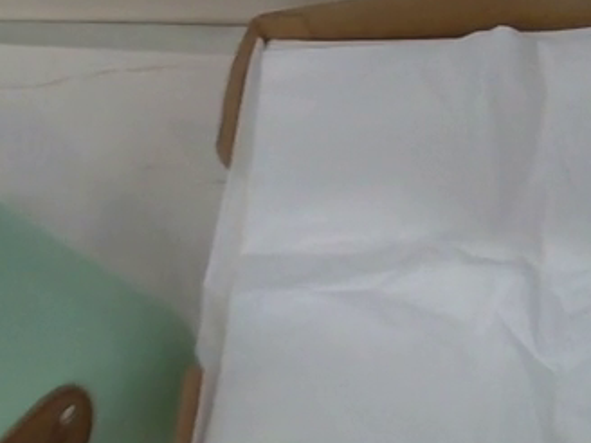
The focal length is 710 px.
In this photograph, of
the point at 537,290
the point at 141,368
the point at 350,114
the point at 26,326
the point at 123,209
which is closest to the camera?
the point at 26,326

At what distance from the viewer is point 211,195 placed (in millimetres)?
336

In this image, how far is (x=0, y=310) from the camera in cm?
18.6

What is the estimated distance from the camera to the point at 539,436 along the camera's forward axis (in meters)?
0.206

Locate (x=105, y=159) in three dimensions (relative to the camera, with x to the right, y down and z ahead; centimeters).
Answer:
(-9.6, -3.1, 36.7)

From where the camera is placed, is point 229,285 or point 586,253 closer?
point 586,253

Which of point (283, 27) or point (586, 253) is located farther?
point (283, 27)

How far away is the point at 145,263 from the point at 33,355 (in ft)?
0.444

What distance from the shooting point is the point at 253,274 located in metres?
0.261

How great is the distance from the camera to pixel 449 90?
0.870ft

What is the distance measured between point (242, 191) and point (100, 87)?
15.2 cm

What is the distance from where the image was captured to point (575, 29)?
26.8 cm

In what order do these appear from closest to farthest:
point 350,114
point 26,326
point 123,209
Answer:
point 26,326
point 350,114
point 123,209

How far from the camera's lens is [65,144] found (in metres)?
0.380

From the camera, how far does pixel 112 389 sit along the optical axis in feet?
0.762

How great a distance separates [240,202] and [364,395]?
9.1 centimetres

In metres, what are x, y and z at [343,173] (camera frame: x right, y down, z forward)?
(0.018, -0.017, 0.266)

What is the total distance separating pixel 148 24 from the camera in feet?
1.337

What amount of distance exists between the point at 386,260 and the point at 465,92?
0.070 metres

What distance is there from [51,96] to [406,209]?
235mm

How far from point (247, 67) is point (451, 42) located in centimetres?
8.2

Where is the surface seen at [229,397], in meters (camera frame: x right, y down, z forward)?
(-0.023, 0.061, 0.242)

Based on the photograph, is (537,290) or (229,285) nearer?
(537,290)
